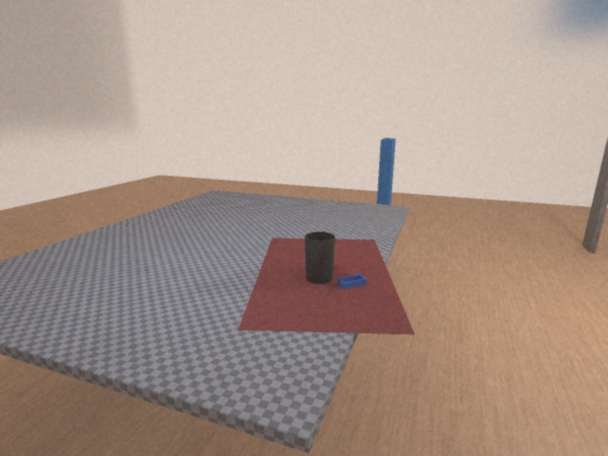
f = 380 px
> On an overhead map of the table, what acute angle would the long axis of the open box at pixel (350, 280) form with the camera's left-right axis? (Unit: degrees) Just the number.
22
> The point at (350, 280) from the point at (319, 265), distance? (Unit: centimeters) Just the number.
11
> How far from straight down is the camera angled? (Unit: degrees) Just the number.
73
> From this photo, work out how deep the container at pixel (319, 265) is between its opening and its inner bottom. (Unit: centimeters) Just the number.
13
